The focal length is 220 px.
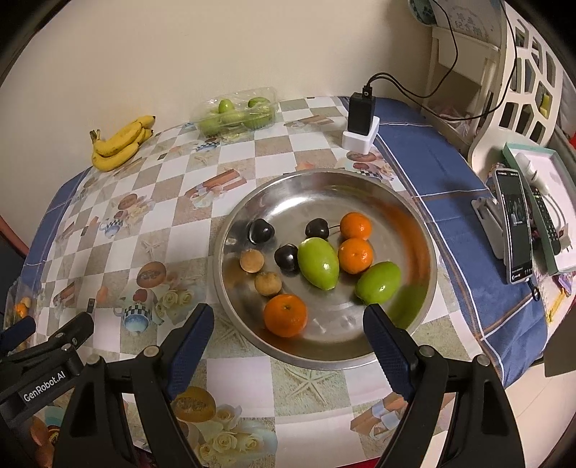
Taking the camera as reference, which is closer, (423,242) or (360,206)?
(423,242)

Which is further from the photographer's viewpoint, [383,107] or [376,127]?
[383,107]

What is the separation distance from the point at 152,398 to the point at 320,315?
0.184 meters

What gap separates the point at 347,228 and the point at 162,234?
258 millimetres

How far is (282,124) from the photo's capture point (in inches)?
16.37

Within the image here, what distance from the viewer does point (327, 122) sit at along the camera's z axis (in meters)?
0.408

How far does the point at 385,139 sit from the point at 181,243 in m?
0.402

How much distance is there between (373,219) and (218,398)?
0.887 feet

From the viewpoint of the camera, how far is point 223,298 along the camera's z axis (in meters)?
0.199

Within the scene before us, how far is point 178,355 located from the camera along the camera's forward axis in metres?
0.071

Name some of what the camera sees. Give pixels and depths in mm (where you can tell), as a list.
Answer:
- white stand [358,142]: 329 mm
- steel plate [323,187]: 284 mm
- phone [514,225]
- white chair [522,82]

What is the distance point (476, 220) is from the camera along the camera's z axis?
25.2 cm

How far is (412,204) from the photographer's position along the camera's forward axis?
27.4cm

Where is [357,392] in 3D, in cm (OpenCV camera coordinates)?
(6.4, 13.1, 16.2)

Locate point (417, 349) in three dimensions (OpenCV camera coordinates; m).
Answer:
(0.052, 0.040, 0.070)

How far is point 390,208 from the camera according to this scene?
0.252 m

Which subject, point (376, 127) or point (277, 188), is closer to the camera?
point (277, 188)

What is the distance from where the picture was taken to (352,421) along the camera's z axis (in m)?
0.145
